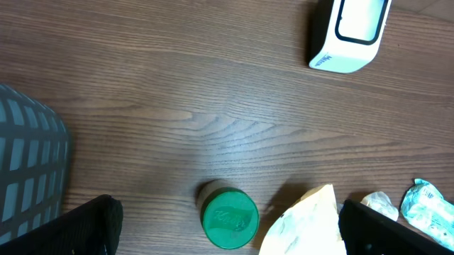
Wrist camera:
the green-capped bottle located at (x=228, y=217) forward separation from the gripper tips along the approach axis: 4.6 inches
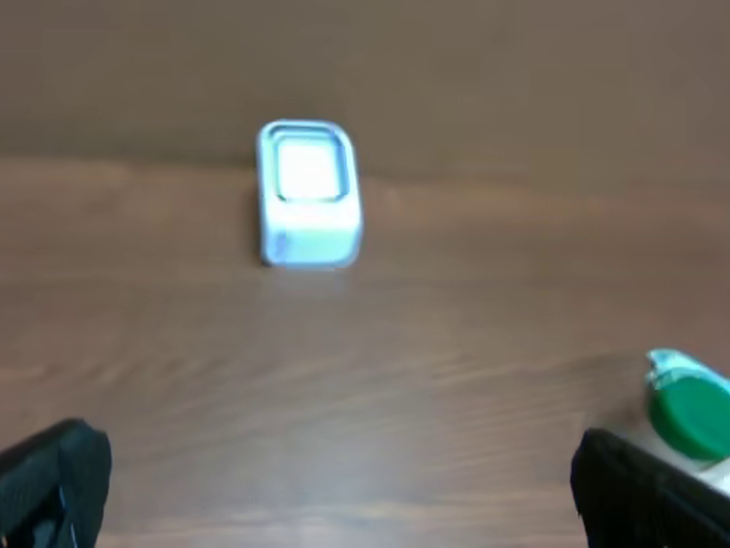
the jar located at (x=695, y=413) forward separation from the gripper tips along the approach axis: 8.2 inches
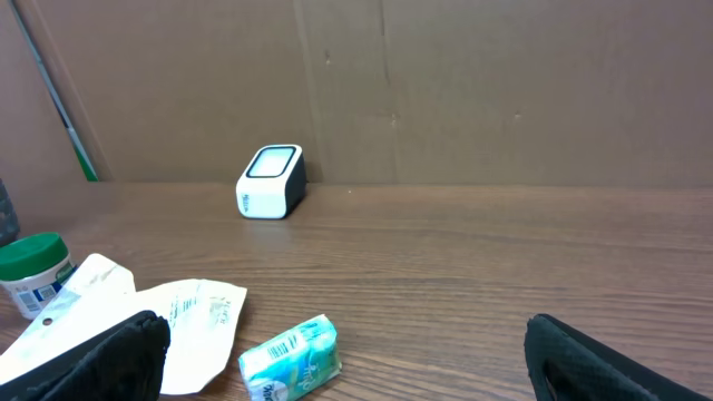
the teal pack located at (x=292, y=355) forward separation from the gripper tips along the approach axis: 4.9 inches
